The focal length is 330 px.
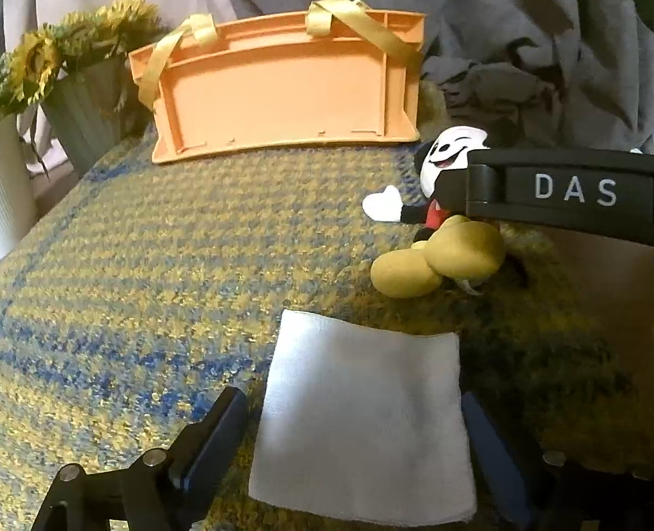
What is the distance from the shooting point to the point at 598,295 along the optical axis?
151 mm

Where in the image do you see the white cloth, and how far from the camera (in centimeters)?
(362, 421), 10.3 centimeters

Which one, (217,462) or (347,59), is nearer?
(217,462)

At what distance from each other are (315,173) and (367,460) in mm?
227

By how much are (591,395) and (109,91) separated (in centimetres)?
57.9

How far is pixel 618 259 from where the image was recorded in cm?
18.2

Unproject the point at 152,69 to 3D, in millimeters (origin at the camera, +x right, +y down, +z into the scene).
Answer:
(-169, -191, 243)

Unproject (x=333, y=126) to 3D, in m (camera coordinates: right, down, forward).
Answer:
(0.004, -0.137, 0.305)

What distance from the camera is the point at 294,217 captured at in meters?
0.217

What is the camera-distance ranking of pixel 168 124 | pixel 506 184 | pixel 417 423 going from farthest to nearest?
pixel 168 124 > pixel 417 423 > pixel 506 184

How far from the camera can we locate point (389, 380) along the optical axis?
0.114m

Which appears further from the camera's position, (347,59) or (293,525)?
(347,59)

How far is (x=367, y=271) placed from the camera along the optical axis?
0.172 m

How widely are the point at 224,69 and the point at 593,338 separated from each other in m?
0.349

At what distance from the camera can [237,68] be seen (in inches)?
10.35

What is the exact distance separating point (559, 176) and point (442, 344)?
0.275ft

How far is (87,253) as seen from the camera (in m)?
0.213

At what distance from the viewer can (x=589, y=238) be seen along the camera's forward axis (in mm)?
201
